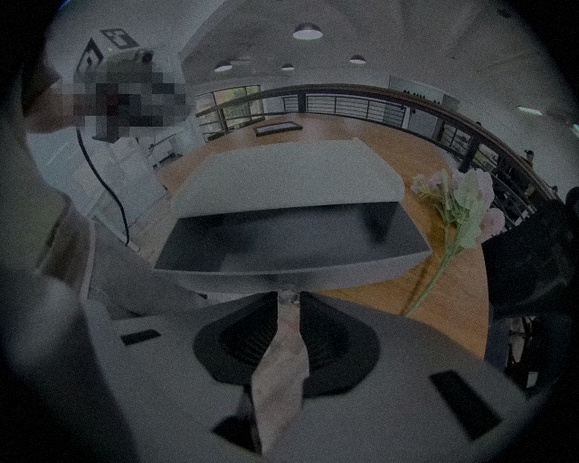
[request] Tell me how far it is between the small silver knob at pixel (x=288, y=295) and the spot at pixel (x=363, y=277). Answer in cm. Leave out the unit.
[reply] 6.9
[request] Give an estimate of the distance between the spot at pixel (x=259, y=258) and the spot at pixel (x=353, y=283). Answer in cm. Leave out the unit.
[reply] 10.3
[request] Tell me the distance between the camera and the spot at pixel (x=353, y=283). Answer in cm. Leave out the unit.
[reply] 11.8
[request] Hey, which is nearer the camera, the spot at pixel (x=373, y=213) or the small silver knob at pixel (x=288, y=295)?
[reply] small silver knob at pixel (x=288, y=295)
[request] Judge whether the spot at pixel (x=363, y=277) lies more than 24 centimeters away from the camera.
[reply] no
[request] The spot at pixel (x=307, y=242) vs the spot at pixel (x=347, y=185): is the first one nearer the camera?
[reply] no
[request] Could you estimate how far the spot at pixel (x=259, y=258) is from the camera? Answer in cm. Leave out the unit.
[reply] 15.2
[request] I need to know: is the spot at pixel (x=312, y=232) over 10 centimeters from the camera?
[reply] yes
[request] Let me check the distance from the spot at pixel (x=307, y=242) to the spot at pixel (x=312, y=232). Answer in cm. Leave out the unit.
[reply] 1.5
